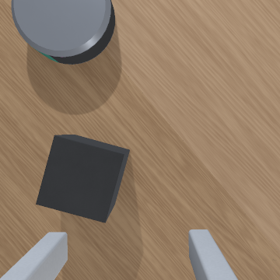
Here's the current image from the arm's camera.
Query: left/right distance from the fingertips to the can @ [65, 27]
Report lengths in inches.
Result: left by 2.4 inches
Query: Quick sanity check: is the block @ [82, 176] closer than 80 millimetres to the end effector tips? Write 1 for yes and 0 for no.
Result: 0
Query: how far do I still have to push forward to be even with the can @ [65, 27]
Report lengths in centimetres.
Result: 11.8 centimetres
